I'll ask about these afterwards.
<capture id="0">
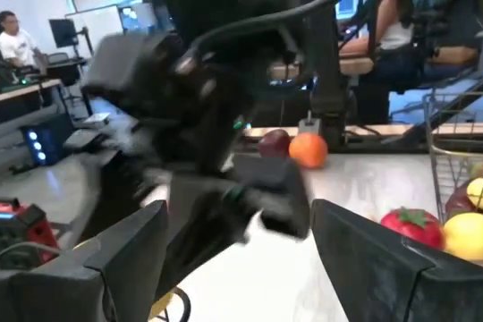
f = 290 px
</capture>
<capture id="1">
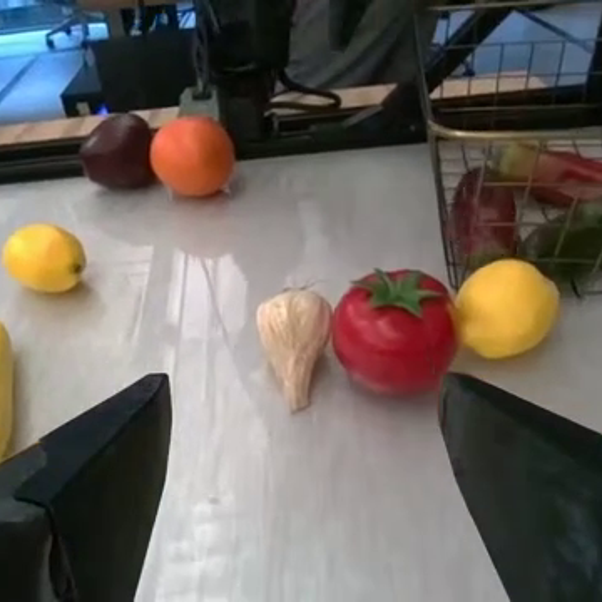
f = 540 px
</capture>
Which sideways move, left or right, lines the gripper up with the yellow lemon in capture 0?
right

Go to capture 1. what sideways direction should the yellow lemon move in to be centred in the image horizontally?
left

